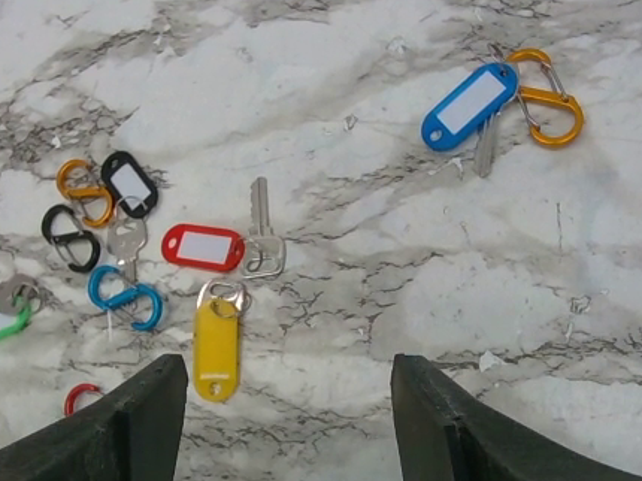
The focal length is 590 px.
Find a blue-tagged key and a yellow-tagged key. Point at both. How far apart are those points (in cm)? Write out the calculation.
Blue-tagged key: at (459, 115), depth ≈ 26.6 cm
Yellow-tagged key: at (217, 309), depth ≈ 28.3 cm
Difference across the image ≈ 14.3 cm
Depth difference = 28.3 − 26.6 = 1.7 cm
Distance = √(difference across the image² + depth difference²) = √(14.3² + 1.7²) = 14.4 cm
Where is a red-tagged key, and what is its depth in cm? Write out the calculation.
Pixel: (190, 245)
Edge pixels: (199, 268), (206, 227)
Span in pixels = √((206 − 199)² + (268 − 227)²) = 42 px
True span ≈ 2.2 cm
Distance = focal length × true span / span in pixels = 590 × 2.2 / 42 = 30.9 cm
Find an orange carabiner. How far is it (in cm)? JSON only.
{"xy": [81, 194], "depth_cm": 33.0}
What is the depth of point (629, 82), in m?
0.25
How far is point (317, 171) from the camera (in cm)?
29.0
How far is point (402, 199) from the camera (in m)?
0.27
